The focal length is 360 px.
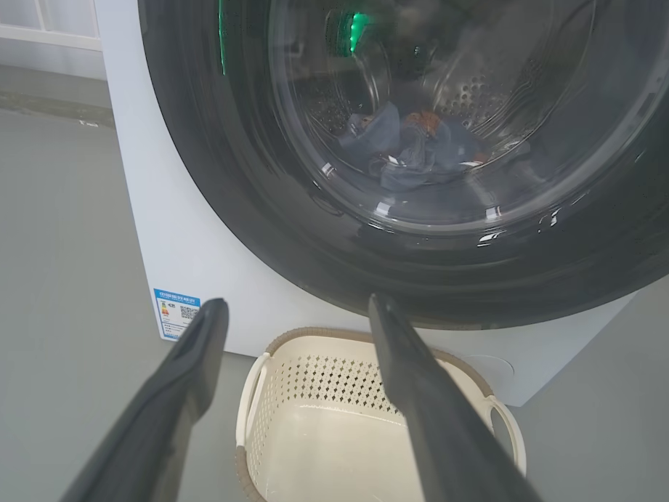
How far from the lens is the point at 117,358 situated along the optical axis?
492 millimetres

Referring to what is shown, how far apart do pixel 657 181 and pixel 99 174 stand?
0.947 m

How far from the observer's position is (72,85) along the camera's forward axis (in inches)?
37.30

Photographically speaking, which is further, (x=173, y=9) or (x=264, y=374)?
(x=264, y=374)

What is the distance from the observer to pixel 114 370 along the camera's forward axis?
0.478m

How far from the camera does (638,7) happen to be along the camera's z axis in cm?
24.7

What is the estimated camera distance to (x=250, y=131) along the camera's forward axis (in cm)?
30.2

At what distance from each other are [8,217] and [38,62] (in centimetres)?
63.0

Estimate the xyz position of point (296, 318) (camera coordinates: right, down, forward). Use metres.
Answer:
(-0.050, 0.089, 0.457)

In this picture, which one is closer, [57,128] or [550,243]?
[550,243]

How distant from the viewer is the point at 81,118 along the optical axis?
3.027 feet

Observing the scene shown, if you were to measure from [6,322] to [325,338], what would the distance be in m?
0.496

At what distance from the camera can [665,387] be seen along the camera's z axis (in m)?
0.639

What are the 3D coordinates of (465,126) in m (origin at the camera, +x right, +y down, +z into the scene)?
(0.136, -0.128, 0.370)

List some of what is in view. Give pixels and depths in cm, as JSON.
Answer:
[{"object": "door", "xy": [223, 171], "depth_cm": 31.1}]

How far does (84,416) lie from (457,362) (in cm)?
47.6

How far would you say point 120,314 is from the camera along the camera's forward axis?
1.802 ft

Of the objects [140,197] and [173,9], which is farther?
[140,197]
